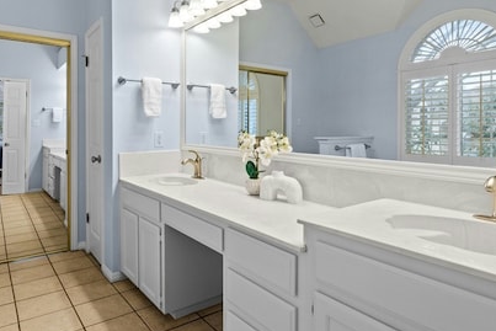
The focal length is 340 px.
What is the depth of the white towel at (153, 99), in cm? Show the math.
Endpoints: (152, 77), (151, 117)
Real span ~ 31.4 cm
Span in the image = sqrt((152 - 151)**2 + (117 - 77)**2) = 40 px
Depth = focal length * real span / span in the image = 340 * 31.4 / 40 = 266.9 cm
